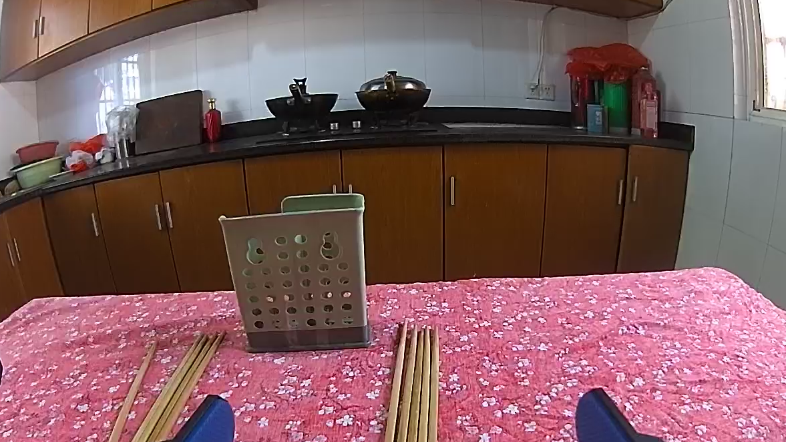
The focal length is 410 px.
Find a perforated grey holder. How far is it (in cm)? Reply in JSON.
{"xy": [297, 264], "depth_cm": 37.3}
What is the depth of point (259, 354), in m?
0.401
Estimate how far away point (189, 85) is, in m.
1.825
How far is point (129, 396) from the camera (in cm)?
31.7
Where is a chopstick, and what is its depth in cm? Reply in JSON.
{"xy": [397, 375], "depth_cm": 36.1}
